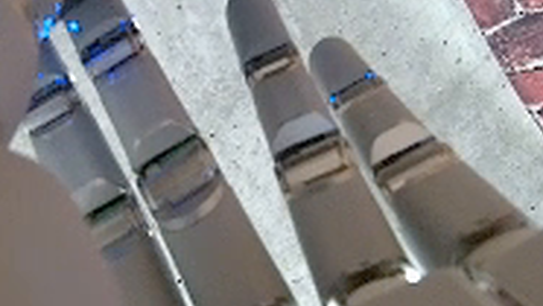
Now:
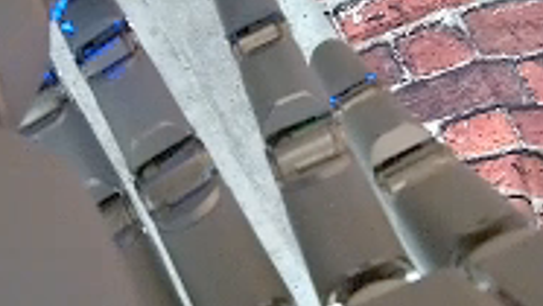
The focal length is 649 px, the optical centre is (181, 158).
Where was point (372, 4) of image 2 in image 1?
out of view
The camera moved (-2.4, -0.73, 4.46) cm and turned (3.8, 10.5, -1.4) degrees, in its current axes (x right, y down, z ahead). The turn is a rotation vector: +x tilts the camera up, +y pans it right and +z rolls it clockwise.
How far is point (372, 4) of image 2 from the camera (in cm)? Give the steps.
Same point in image 1: out of view, so can't triangulate
Estimated depth ≈ 82.2 cm
